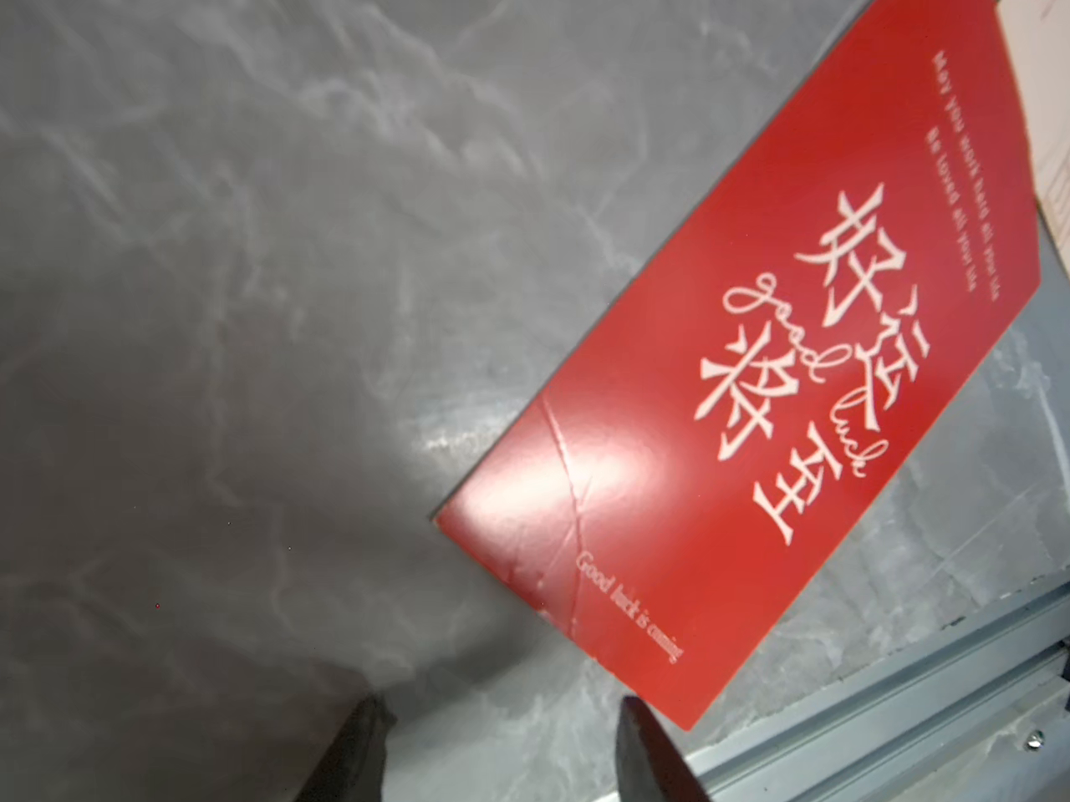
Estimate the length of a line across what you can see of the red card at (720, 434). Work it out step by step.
Physical span ≈ 14.4 cm
Edges: (558, 627), (1014, 86)
Span in pixels = √((1014 - 558)² + (627 - 86)²) = 708 px
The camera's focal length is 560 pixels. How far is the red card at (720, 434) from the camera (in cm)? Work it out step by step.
Depth = focal length × physical span / span in pixels = 560 × 14.4 / 708 = 11.4 cm
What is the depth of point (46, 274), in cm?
6.2
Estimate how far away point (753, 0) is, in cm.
8.9
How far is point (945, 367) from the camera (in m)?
0.138
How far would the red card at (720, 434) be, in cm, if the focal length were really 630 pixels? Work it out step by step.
Depth = focal length × physical span / span in pixels = 630 × 14.4 / 708 = 12.8 cm
